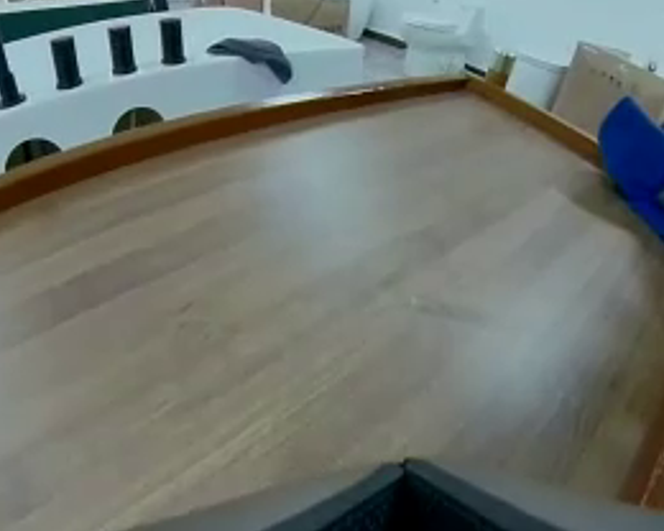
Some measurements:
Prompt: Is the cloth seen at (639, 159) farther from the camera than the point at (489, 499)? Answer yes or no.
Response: Yes.

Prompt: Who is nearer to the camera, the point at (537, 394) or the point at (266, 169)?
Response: The point at (537, 394).

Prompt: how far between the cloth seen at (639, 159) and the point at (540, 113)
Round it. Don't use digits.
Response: Twelve centimetres.

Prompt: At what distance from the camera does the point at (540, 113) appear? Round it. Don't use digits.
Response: Thirty-two centimetres.

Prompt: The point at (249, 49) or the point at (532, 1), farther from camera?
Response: The point at (532, 1).

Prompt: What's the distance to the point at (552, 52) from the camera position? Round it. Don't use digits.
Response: Two hundred forty-six centimetres.

